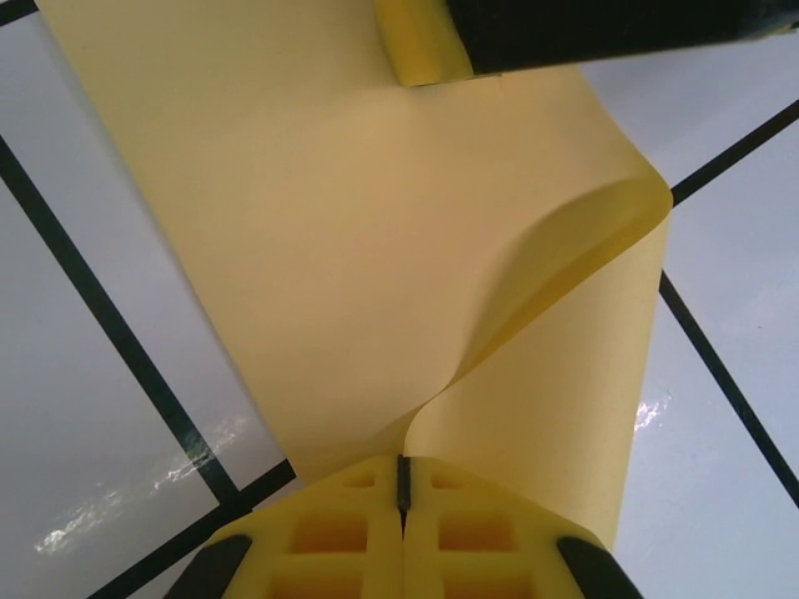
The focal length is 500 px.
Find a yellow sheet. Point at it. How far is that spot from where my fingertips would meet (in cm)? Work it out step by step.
Where the fingertips would meet: pixel (404, 482), depth: about 9.4 cm
Yellow sheet: pixel (392, 248), depth: about 10.0 cm
Forward = object depth - fingertip depth = 10.0 - 9.4 = 0.6 cm
Right of the fingertips: about -0.2 cm
Down from the fingertips: about -4.5 cm
Straight-line distance = sqrt(forward^2 + right^2 + down^2) = sqrt(0.6^2 + (-0.2)^2 + (-4.5)^2) = 4.5 cm
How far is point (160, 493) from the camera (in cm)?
8.9
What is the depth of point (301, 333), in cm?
9.5
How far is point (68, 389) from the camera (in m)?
0.09
